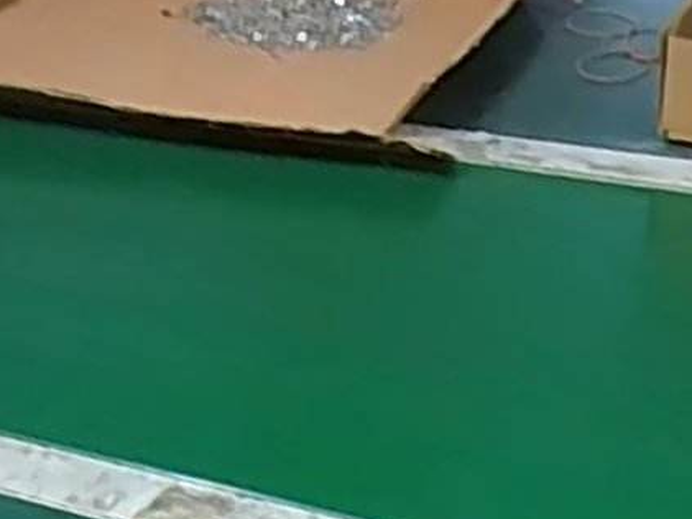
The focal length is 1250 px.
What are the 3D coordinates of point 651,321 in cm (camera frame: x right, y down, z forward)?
(24.7, 4.9, 99.6)

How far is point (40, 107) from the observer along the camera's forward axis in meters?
1.048

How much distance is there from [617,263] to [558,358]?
91mm

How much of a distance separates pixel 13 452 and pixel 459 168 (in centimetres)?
42.1

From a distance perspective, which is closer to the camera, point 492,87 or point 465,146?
point 465,146

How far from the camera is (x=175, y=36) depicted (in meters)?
1.168

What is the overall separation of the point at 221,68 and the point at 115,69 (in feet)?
0.308

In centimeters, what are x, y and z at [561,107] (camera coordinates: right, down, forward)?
(17.5, -12.4, 101.8)

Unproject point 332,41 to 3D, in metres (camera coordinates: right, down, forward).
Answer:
(-0.011, -0.193, 1.133)

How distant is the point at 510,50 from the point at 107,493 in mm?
622

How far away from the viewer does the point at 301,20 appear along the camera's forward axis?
1.159 m

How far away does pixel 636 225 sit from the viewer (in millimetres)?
980

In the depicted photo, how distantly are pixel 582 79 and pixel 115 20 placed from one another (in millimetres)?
446

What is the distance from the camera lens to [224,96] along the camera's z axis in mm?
1062

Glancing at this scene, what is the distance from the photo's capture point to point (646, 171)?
0.899 m

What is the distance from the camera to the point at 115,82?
1.095 meters

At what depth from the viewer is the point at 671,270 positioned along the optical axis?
3.233 ft

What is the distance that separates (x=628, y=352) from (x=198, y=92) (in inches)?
16.48

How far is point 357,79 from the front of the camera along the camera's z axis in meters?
1.081

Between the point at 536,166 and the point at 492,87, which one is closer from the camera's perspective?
the point at 536,166
